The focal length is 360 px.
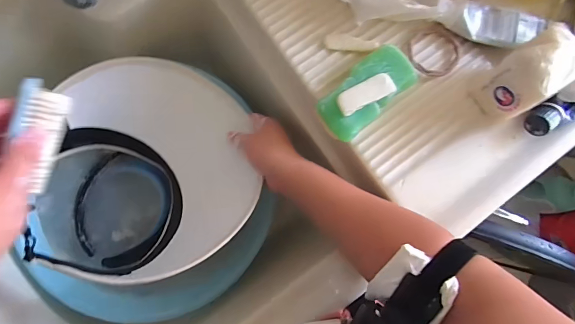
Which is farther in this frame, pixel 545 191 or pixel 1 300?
pixel 545 191

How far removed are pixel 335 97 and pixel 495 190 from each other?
0.197 meters

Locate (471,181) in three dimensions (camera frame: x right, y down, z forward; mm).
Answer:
(195, 20, 384)

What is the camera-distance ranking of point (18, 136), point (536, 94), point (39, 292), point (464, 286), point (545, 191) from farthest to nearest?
1. point (545, 191)
2. point (39, 292)
3. point (536, 94)
4. point (464, 286)
5. point (18, 136)

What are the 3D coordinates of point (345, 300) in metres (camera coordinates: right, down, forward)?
(0.064, 0.153, 0.398)

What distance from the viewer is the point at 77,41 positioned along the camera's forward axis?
0.513 m

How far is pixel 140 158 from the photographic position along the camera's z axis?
50.3 centimetres

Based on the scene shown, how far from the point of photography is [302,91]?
39.6cm

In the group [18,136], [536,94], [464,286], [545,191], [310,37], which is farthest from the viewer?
[545,191]

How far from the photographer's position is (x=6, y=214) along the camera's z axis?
0.794 feet

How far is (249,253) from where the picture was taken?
1.597 ft

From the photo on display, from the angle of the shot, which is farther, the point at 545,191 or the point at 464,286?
the point at 545,191

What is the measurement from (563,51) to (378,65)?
16.1 cm

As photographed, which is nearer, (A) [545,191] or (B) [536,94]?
(B) [536,94]

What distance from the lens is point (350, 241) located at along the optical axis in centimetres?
35.2

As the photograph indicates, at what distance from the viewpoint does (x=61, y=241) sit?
18.95 inches

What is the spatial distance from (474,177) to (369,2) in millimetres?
215

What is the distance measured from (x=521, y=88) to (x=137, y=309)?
1.671ft

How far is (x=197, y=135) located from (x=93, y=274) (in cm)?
20.1

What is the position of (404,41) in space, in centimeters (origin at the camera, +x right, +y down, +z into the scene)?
(12.9, -13.2, 39.6)

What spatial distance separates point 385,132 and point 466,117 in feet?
0.295

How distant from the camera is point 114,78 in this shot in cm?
43.8

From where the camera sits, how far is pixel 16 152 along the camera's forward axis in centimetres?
25.6
